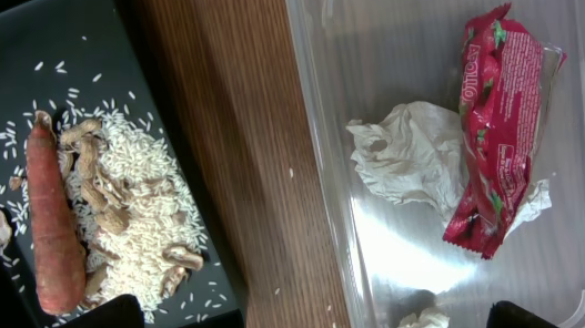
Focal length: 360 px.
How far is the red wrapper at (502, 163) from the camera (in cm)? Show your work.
Actual span ≈ 12.9 cm
Opposite edges: (492, 256), (518, 22)
Span in the image = √((518 - 492)² + (256 - 22)²) = 235 px
Distance from the camera = focal length × actual span / span in the image = 360 × 12.9 / 235 = 19.8 cm
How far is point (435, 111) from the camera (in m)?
0.21
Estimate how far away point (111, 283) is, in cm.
25.8
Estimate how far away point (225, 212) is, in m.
0.26
